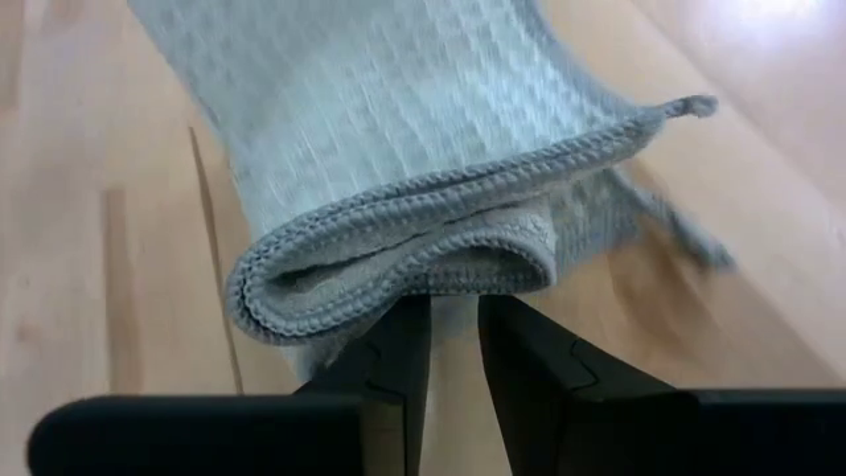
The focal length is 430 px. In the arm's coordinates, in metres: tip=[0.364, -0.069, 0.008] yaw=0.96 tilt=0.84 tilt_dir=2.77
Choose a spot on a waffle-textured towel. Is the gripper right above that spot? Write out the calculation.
Waffle-textured towel: pixel (424, 134)
Going straight down, the gripper lands at: (461, 309)
Offset right in the picture ≈ -0.003 m
Offset up in the picture ≈ 0.034 m
Picture right, in the arm's axes = (cos(yaw), sin(yaw)) = (cos(0.96), sin(0.96)) = (0.574, 0.819)
Picture up, in the arm's axes = (-sin(yaw), cos(yaw)) = (-0.819, 0.574)
Move = offset right × picture right + offset up × picture up = -0.003 × (0.574, 0.819) + 0.034 × (-0.819, 0.574) = (-0.030, 0.017) m
Target = tip + move = (0.364, -0.069) + (-0.030, 0.017) = (0.334, -0.052) m
Distance to move = √((-0.030)² + 0.017²) = 0.034 m
Lined up (within 0.02 m)? 0.034 ≥ 0.02, so no
